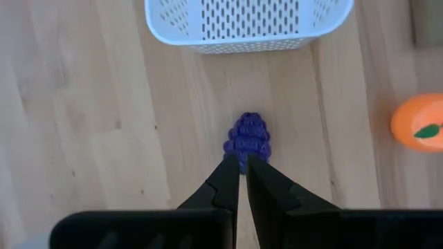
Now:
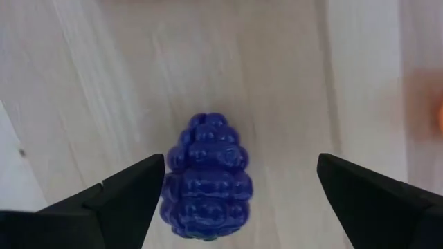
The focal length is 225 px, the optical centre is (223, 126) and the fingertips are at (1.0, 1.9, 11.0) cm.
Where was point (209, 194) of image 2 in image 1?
[248, 147]
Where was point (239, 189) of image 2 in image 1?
[264, 148]
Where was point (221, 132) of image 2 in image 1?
[257, 121]
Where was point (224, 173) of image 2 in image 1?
[256, 140]
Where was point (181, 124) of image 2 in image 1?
[236, 116]
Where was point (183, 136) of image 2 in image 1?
[237, 122]
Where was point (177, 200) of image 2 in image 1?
[232, 150]
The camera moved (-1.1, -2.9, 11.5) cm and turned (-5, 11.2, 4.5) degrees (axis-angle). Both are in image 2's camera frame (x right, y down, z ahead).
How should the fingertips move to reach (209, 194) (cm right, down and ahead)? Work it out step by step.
In image 1: (248, 147)
Lens distortion: small
Corrected for the turn = (248, 147) rotated by (5, -11.2, -4.5) degrees = (205, 127)
Disparity in y = 127 - 194 = -67 px
Pixels from centre = 127 - 126 = 1 px
Depth = (focal length × move down - pixels from centre × move ahead) / disparity = (225 × (-2.9) - 1 × 11.5) / (-67) = (-652.5 - 11.5) / (-67) = -664 / (-67) = 9.9 cm
Right of the camera = (x - centre x) × depth / focal length = (209 - 223) × 9.9 / 225 = -0.6 cm
Down from the camera = (y - centre y) × depth / focal length = (194 - 126) × 9.9 / 225 = 3.0 cm
Offset = (right, down, depth) - fingertips = (-0.6, 3.0, 9.9) - (1.0, 1.9, 11.0) = (-1.6, 1.1, -1.1) cm
Between the fingers? yes
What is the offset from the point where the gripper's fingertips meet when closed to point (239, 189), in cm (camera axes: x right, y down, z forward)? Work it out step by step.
In image 1: (264, 148)
Lens distortion: small
Corrected for the turn = (264, 148) rotated by (5, -11.2, -4.5) degrees = (220, 127)
Disparity in y = 127 - 189 = -62 px
Pixels from centre = 127 - 126 = 1 px
Depth = (focal length × move down - pixels from centre × move ahead) / disparity = (225 × (-2.9) - 1 × 11.5) / (-62) = (-652.5 - 11.5) / (-62) = -664 / (-62) = 10.7 cm
Right of the camera = (x - centre x) × depth / focal length = (239 - 223) × 10.7 / 225 = 0.8 cm
Down from the camera = (y - centre y) × depth / focal length = (189 - 126) × 10.7 / 225 = 3.0 cm
Offset = (right, down, depth) - fingertips = (0.8, 3.0, 10.7) - (1.0, 1.9, 11.0) = (-0.2, 1.1, -0.3) cm
Between the fingers? yes
